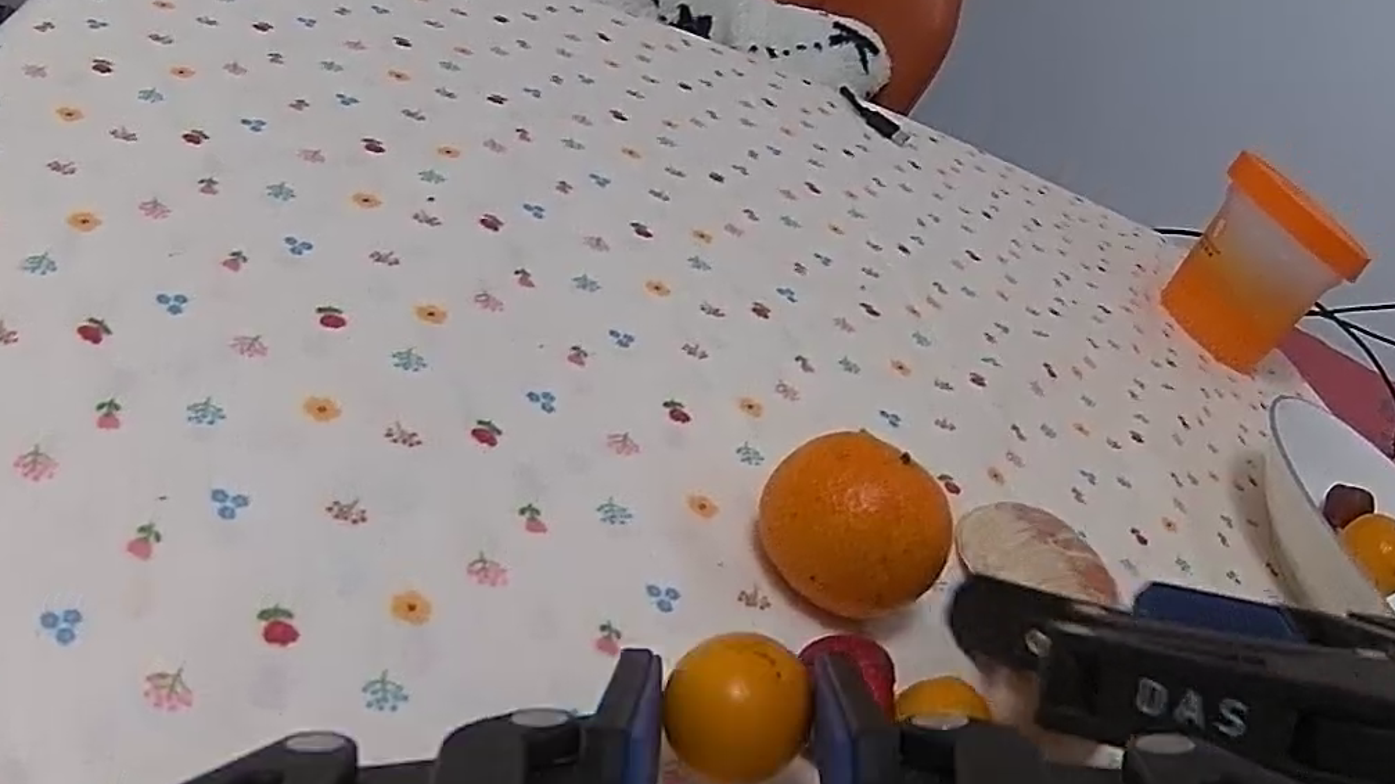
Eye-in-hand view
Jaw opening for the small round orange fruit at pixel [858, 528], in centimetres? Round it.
4cm
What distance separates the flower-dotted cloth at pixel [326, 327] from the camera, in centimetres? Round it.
22cm
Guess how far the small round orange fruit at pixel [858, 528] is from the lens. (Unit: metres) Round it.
0.21m
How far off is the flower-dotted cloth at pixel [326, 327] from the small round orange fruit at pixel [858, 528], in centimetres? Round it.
13cm
